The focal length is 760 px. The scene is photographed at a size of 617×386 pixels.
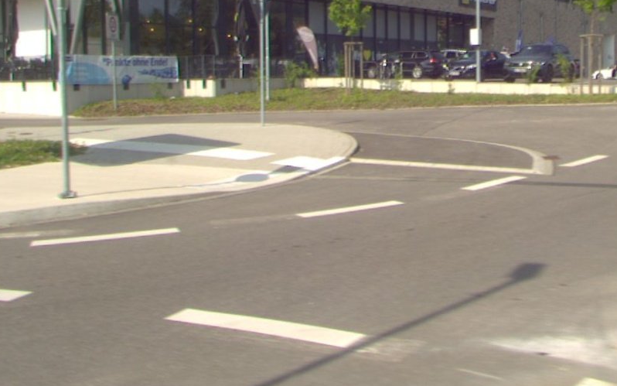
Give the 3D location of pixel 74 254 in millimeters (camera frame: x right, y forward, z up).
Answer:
(-2217, 7763, -549)

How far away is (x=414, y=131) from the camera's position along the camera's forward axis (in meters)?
18.7

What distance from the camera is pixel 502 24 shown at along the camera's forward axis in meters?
54.8

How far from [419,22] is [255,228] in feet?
143

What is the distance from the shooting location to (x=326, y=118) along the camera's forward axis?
73.7 feet

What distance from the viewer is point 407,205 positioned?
32.2ft

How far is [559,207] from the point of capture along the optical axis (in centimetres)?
924

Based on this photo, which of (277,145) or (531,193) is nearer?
(531,193)

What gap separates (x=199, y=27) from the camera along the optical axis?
37018mm

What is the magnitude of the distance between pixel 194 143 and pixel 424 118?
751 centimetres

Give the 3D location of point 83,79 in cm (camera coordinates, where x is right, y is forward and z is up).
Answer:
(-792, 2799, 394)

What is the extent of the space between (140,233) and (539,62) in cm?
2338

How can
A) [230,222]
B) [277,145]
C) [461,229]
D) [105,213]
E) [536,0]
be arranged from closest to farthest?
[461,229], [230,222], [105,213], [277,145], [536,0]

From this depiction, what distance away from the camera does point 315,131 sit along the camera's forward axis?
58.6ft

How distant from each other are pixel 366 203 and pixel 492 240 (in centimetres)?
282

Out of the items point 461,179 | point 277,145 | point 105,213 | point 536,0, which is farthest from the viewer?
point 536,0

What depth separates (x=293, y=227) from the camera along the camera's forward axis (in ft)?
28.2

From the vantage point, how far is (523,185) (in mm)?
11132

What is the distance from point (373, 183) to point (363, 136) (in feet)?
20.1

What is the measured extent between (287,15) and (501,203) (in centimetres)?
3238

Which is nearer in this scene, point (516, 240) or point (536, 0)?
point (516, 240)

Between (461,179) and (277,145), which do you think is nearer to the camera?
(461,179)

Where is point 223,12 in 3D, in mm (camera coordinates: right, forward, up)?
(-4077, 37247, 8456)
